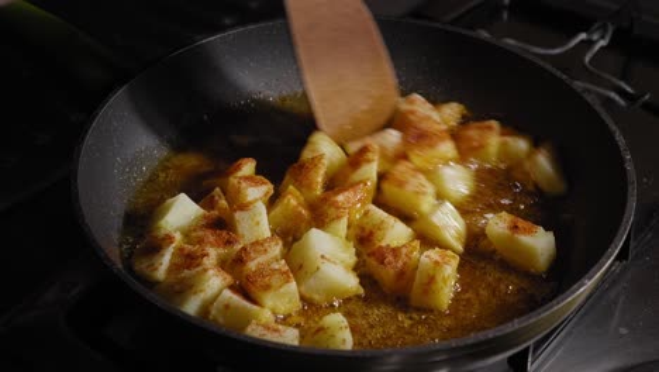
Distance between the pan rim seen at x=385, y=351 and pixel x=333, y=6 please
[a] 27.9 in
[b] 11.1 in
[c] 17.6 in
[d] 7.0 in
=> b
nearer the camera? the pan rim or pixel x=333, y=6
[a] pixel x=333, y=6
[b] the pan rim
=> b
Does the gap between the lens and pixel x=330, y=178 exceed 40 in?
[a] No
[b] Yes
=> a
What's the camera depth reading for pixel x=268, y=140?
[a] 61.2 in
[b] 119.6 in
[c] 233.6 in
[d] 31.4 in
=> d
Estimate the distance from the camera to pixel x=447, y=102.
[a] 17.1 in
[b] 32.9 in
[c] 63.1 in
[d] 121.0 in
=> b
